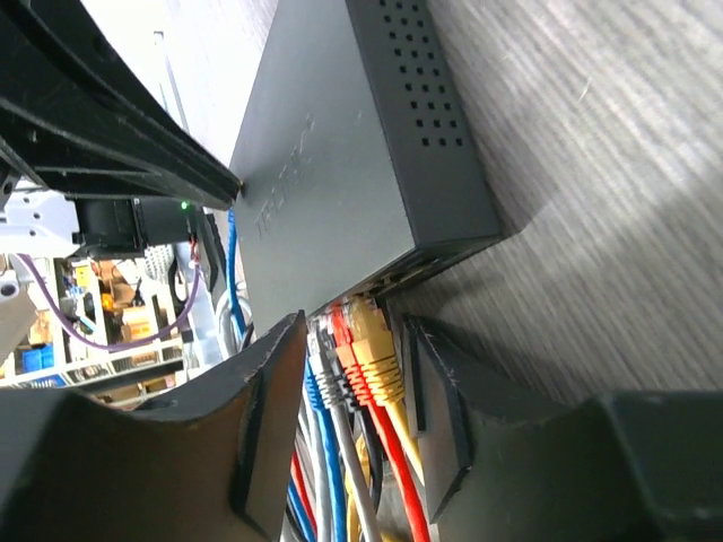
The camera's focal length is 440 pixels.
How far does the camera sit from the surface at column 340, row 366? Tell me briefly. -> 16.5cm, roughly.
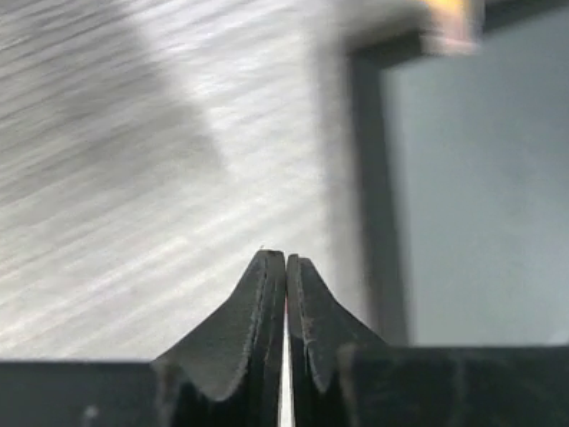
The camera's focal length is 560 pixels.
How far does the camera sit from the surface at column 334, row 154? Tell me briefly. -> 19.5cm, roughly.
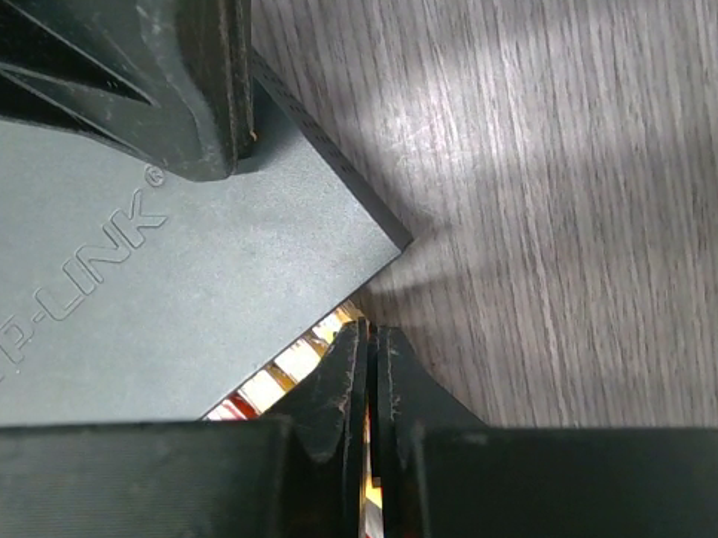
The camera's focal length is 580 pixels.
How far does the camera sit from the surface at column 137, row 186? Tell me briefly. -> 14.7cm, roughly.
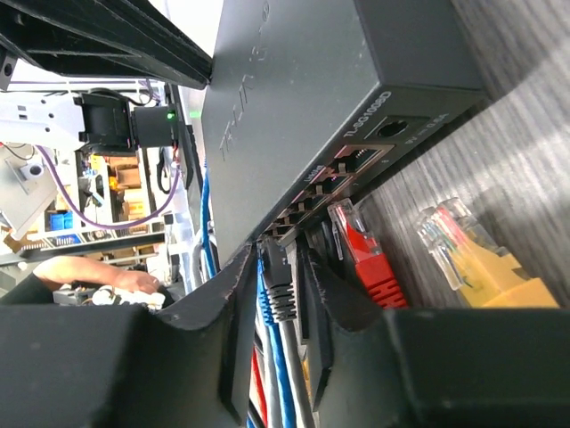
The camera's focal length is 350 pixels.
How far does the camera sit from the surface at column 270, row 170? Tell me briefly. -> 11.4cm, roughly.
